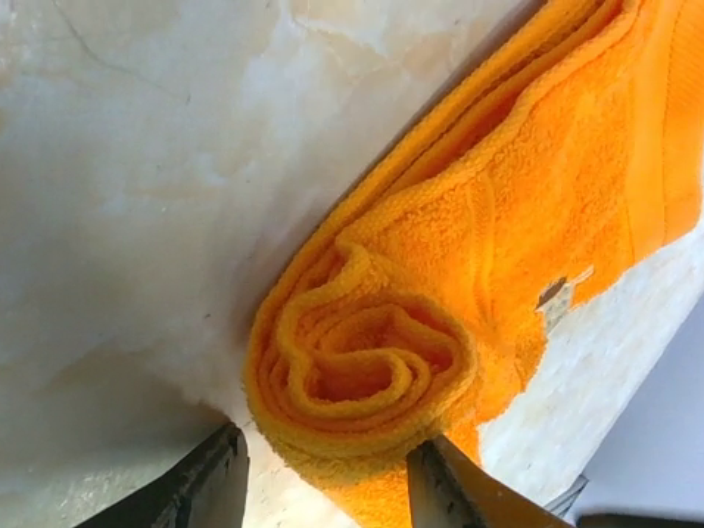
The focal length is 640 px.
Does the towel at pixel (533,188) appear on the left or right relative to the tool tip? right
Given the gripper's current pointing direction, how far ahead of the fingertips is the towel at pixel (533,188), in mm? 56
